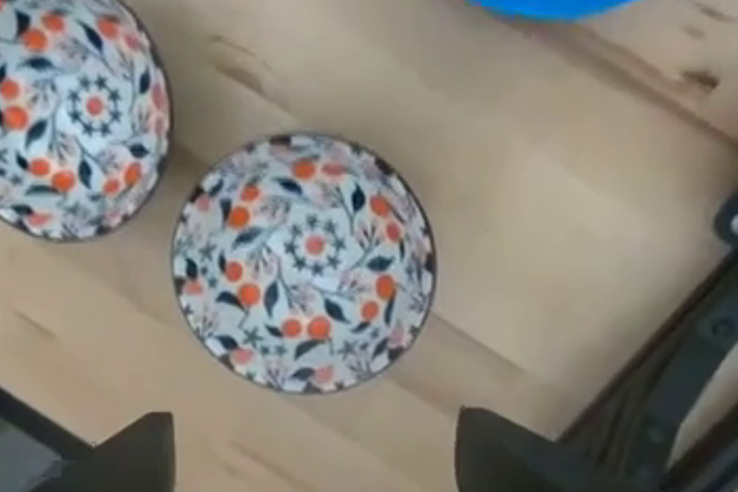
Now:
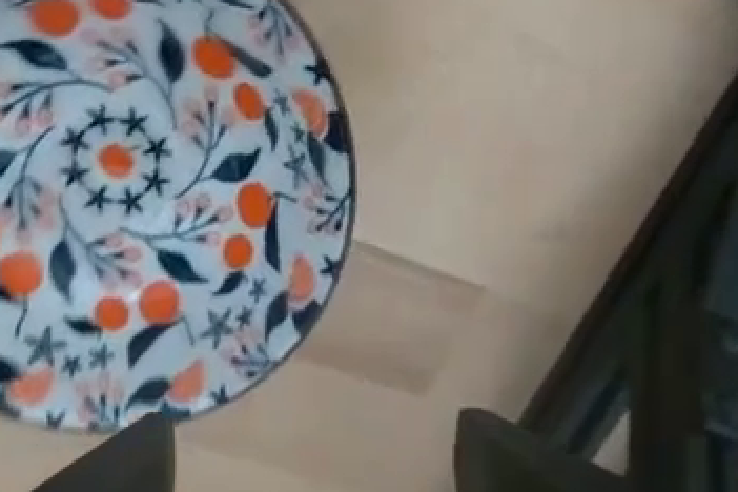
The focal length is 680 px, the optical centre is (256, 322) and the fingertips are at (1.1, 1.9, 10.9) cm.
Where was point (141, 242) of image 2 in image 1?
[318, 293]
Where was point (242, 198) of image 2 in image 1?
[379, 282]
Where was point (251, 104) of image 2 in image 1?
[394, 233]
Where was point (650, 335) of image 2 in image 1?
[615, 419]
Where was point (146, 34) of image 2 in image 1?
[347, 186]
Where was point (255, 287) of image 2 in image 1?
[374, 331]
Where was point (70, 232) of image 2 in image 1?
[280, 278]
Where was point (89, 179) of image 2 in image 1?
[297, 252]
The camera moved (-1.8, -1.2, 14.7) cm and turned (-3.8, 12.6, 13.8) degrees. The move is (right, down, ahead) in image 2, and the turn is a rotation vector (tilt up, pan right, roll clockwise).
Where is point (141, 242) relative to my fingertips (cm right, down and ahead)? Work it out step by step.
Match in image 1: (318, 293)
Lens distortion: small, but the shift is too small to rely on once the turn is undone
Estimated depth ~ 19.9 cm
Right of the camera = (x - centre x) * depth / focal length = (141 - 256) * 19.9 / 680 = -3.4 cm
Down from the camera = (y - centre y) * depth / focal length = (242 - 322) * 19.9 / 680 = -2.3 cm
From the fingertips = (right, down, depth) - fingertips = (-3.4, -2.3, 19.9) - (1.1, 1.9, 10.9) = (-4.5, -4.2, 9.0) cm
Between the fingers? no
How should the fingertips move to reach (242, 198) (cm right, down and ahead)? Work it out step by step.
Match in image 1: (379, 282)
Lens distortion: small, but the shift is too small to rely on once the turn is undone
Estimated depth ~ 18.8 cm
Right of the camera = (x - centre x) * depth / focal length = (242 - 256) * 18.8 / 680 = -0.4 cm
Down from the camera = (y - centre y) * depth / focal length = (198 - 322) * 18.8 / 680 = -3.4 cm
From the fingertips = (right, down, depth) - fingertips = (-0.4, -3.4, 18.8) - (1.1, 1.9, 10.9) = (-1.5, -5.3, 7.9) cm
Between the fingers? no
